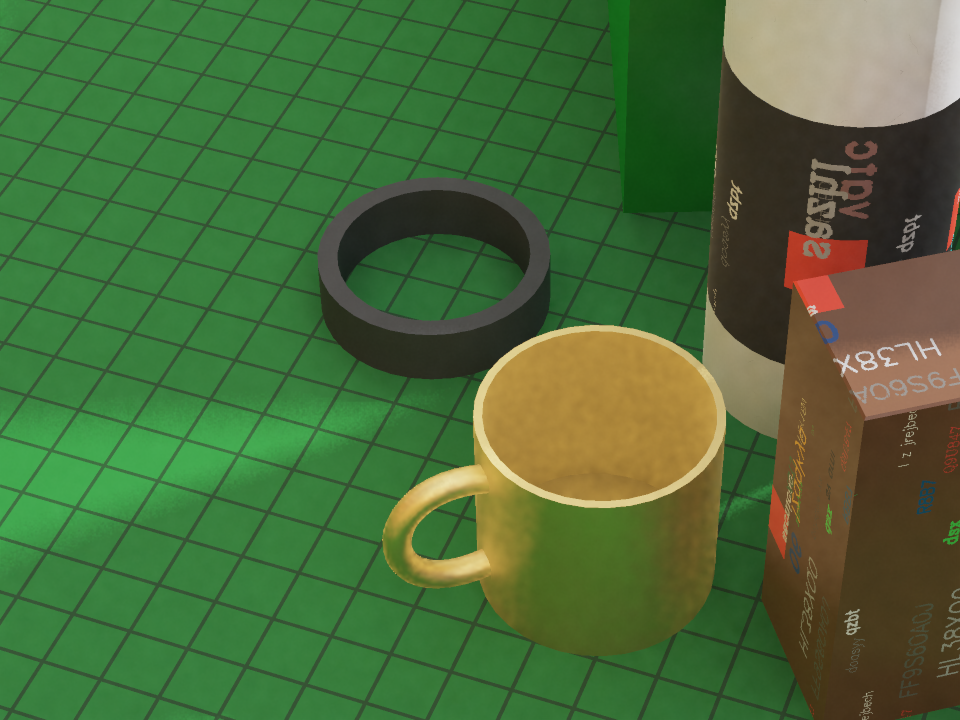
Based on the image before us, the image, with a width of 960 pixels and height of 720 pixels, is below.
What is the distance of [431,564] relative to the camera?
839 mm

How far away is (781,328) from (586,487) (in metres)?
0.093

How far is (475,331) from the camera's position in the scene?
928 mm

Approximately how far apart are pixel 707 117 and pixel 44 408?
0.937 feet

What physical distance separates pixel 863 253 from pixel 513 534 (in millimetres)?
157

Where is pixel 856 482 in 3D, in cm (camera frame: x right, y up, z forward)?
(11.3, -3.7, 72.8)

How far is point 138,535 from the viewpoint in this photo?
2.913 ft

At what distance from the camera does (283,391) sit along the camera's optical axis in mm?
938

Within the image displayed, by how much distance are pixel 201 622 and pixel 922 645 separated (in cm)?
25.1

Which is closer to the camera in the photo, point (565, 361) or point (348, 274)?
point (565, 361)

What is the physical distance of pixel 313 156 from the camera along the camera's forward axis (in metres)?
1.037

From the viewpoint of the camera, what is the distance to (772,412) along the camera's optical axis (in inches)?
35.73

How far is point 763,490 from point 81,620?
252 mm

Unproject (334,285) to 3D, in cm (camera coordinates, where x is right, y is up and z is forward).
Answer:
(-5.7, 2.9, 94.5)

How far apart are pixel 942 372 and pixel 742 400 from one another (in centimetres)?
19.7

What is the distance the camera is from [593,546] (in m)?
0.804

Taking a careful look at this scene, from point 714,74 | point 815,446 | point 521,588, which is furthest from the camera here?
point 714,74

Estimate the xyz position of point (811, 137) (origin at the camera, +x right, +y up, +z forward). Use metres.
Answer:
(0.110, 0.074, 0.810)

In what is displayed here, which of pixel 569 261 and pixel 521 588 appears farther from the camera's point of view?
pixel 569 261

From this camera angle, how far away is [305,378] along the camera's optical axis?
943 mm

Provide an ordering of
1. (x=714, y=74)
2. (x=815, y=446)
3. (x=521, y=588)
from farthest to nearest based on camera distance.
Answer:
(x=714, y=74) > (x=521, y=588) > (x=815, y=446)

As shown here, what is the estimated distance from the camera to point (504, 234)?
3.230ft

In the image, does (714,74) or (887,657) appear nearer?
(887,657)
